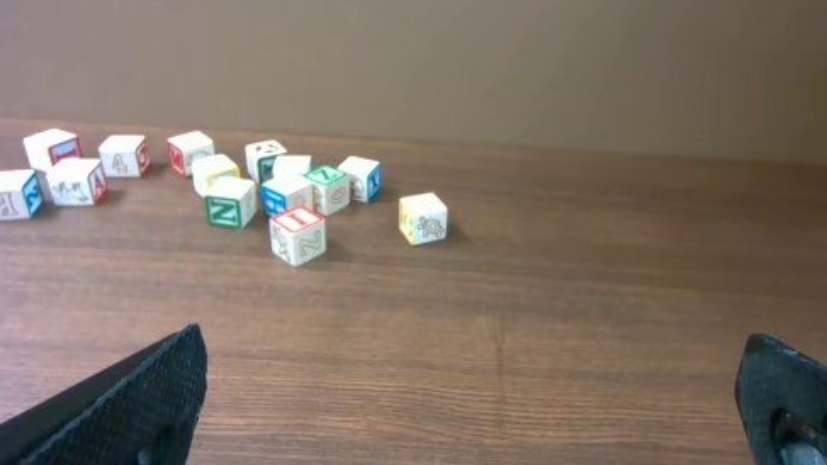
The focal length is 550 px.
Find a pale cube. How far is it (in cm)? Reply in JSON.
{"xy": [7, 190], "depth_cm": 42.0}
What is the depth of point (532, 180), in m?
0.568
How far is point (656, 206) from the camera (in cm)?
54.2
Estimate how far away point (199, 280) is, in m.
0.382
